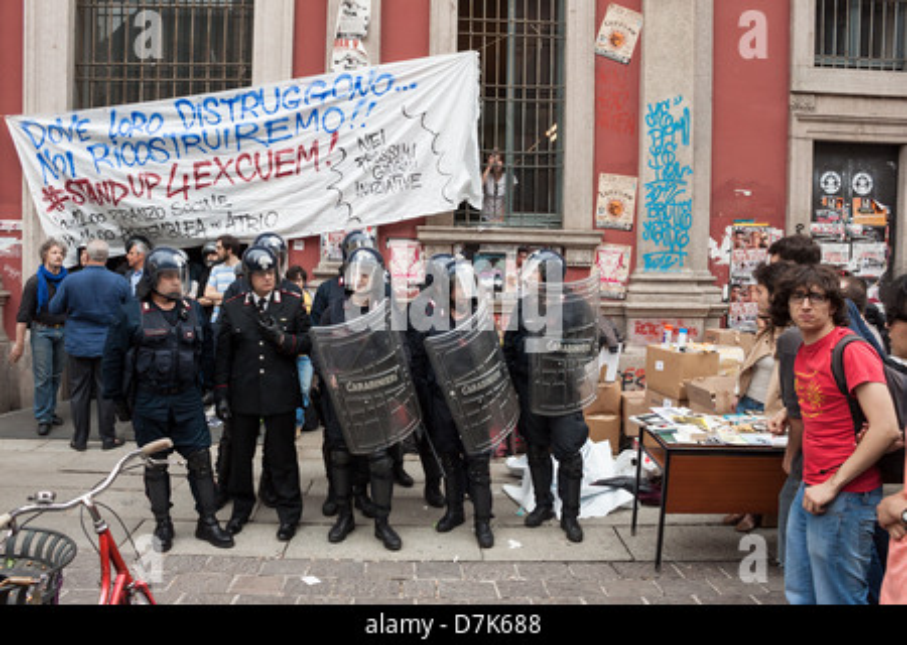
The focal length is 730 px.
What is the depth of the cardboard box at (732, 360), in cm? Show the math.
Endpoints: (730, 345), (730, 374)
Physical size ≈ 28.6 cm
Size in the image = 374 - 345 = 29 px
Depth = focal length · physical size / size in the image = 730 · 28.6 / 29 = 719.9 cm
